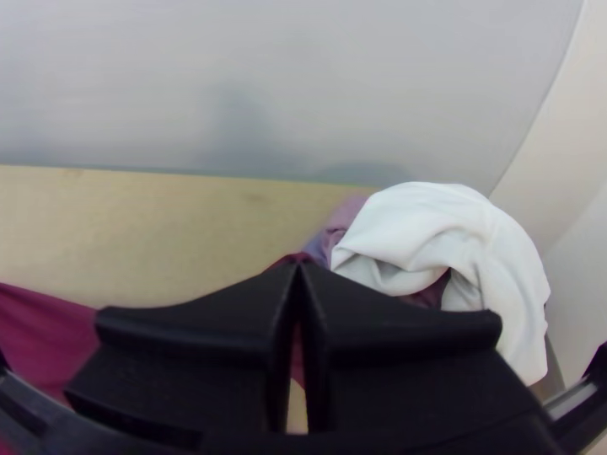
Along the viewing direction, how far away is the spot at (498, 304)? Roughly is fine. 19 cm
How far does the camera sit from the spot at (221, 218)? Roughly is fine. 36 cm
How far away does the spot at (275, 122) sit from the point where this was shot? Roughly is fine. 41 cm
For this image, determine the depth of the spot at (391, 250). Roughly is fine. 23 cm
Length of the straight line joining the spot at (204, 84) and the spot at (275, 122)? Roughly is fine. 12 cm
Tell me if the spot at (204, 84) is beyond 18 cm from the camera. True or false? True
